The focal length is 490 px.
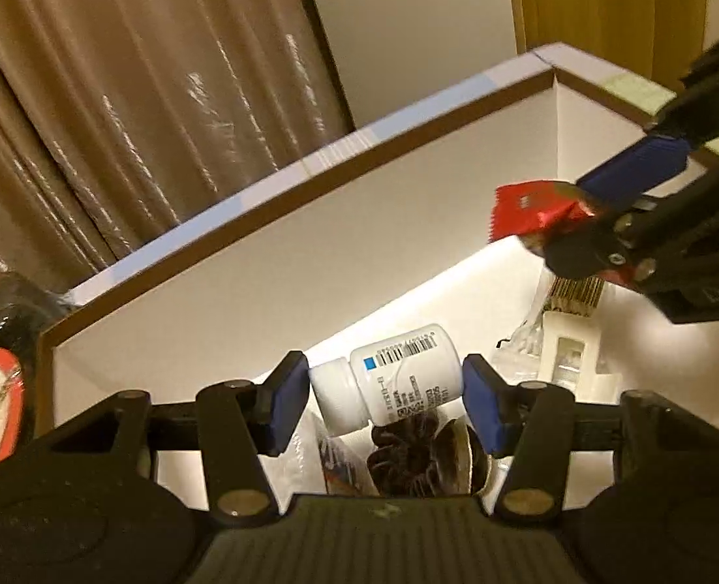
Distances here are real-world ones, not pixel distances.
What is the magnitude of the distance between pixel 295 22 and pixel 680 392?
1215 millimetres

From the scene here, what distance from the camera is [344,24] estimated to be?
1007 millimetres

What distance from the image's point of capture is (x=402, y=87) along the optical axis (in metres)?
0.931

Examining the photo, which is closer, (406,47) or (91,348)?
(91,348)

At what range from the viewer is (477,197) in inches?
11.45

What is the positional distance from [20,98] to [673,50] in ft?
4.703

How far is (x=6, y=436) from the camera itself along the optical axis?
21.6 cm

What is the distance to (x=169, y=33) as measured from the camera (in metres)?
1.029

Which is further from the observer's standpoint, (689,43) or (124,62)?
(124,62)

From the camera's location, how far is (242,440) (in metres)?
0.085

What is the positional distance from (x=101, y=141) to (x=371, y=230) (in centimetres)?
117.4

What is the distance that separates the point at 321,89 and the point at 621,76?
0.995m

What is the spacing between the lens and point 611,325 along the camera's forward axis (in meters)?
0.265

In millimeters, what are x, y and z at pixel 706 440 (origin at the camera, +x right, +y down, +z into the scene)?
(60, 28, 67)

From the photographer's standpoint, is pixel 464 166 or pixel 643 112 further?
pixel 464 166

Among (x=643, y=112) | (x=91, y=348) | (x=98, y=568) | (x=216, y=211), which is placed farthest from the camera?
(x=216, y=211)

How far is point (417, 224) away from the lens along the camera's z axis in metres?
0.284

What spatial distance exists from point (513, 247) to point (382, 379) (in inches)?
8.16

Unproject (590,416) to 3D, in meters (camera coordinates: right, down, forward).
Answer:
(0.046, 0.026, 0.089)

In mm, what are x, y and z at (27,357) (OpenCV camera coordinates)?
(-239, 53, 289)

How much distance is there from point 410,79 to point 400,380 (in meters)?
0.854

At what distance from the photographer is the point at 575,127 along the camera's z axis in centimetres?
26.5

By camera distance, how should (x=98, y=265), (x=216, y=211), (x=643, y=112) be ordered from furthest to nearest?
(x=98, y=265), (x=216, y=211), (x=643, y=112)
